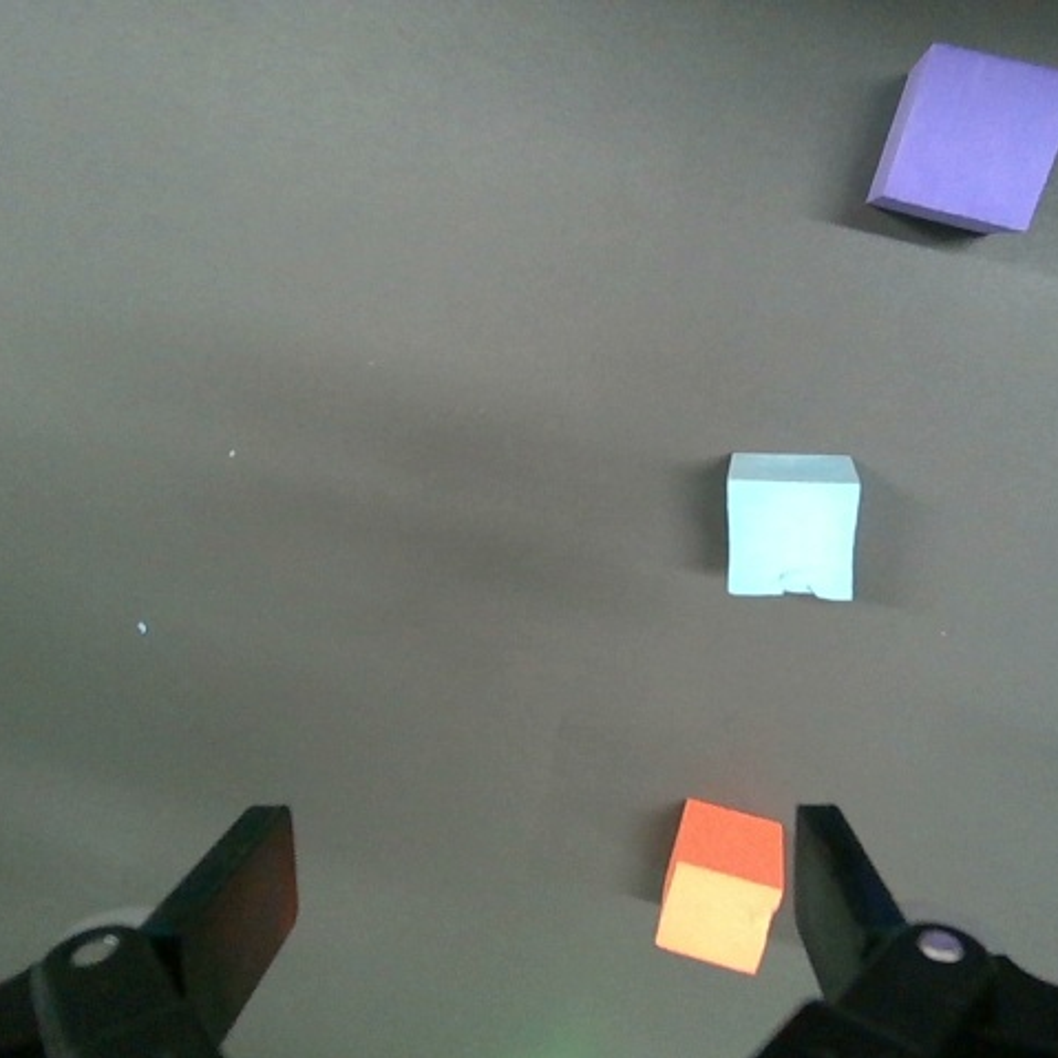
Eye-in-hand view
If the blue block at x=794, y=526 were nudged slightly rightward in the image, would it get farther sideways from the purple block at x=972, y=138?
no
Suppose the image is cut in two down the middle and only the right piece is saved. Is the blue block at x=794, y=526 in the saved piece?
yes
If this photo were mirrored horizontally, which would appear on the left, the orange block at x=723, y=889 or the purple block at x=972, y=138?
the purple block
